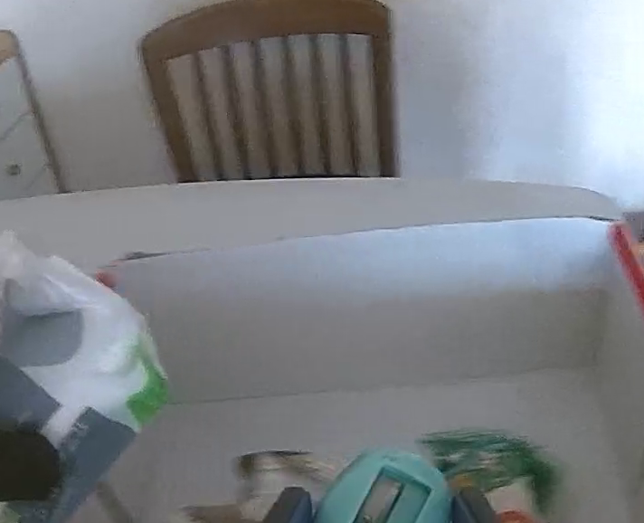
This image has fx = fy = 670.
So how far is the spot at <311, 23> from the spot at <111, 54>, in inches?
Approx. 17.2in

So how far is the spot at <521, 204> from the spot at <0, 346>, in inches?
Approx. 18.1in

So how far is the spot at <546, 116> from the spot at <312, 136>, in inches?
Approx. 18.0in

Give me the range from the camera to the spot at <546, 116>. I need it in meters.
Approx. 1.254m

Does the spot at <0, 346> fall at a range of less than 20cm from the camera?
Yes

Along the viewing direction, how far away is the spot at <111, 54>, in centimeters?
Approx. 128.2cm

